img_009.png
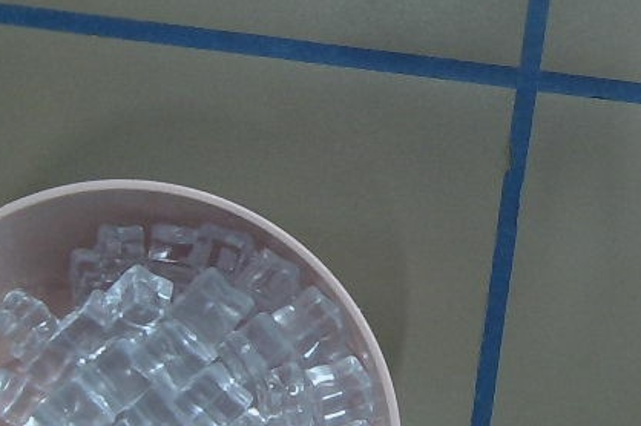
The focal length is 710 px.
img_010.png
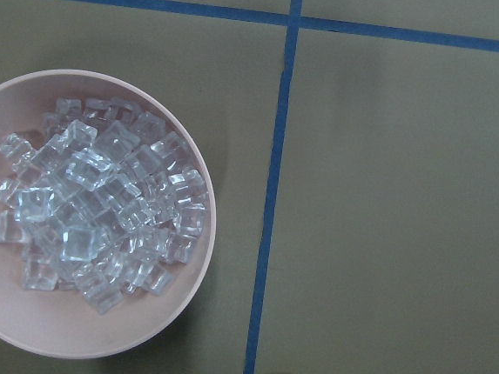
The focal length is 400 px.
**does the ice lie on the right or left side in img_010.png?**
left

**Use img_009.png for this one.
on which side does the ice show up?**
left

